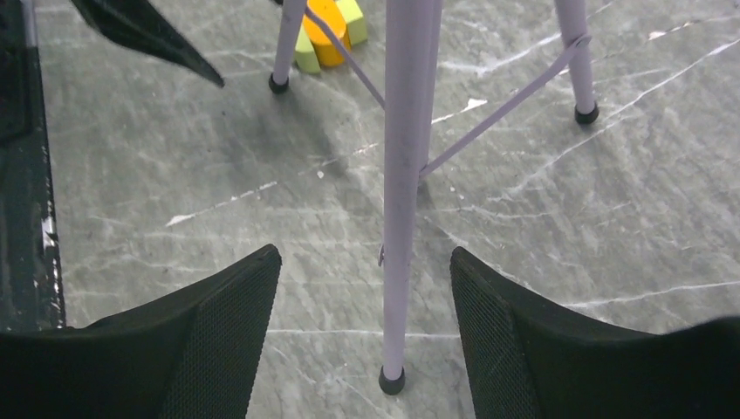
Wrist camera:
The distance between the lens and the surface at (640, 37) is 0.37 meters.
From the lens, the surface at (635, 125) is about 0.34 meters away.
The distance from the camera to the surface at (133, 286) comes out to 0.33 meters.
The distance from the camera to the surface at (462, 69) comes out to 0.38 meters.
From where the picture was taken, the surface at (282, 171) is about 0.36 meters away.
Along the camera's viewing axis, the surface at (3, 223) is 0.36 meters out.
The z-distance from the camera to the surface at (325, 118) is 0.37 meters.
